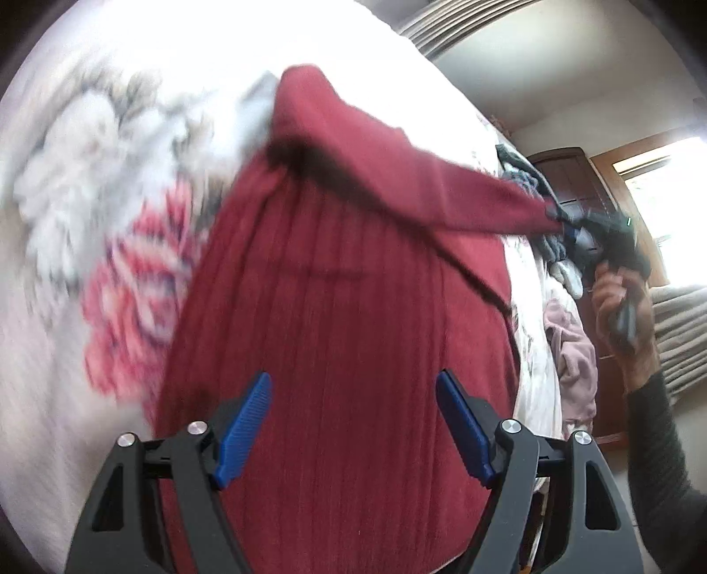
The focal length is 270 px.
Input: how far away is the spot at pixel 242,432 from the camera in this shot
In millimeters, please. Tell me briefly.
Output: Depth: 82 millimetres.
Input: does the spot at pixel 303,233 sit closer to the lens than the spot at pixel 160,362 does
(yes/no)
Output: No
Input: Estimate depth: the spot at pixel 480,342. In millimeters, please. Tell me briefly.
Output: The spot at pixel 480,342 sits about 335 millimetres away.
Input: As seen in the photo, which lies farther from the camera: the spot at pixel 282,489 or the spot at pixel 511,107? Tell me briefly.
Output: It would be the spot at pixel 511,107.
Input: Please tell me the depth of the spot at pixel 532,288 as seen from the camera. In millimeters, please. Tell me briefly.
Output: The spot at pixel 532,288 sits about 656 millimetres away.
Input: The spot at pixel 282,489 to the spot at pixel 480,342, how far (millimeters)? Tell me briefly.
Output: About 304 millimetres apart.
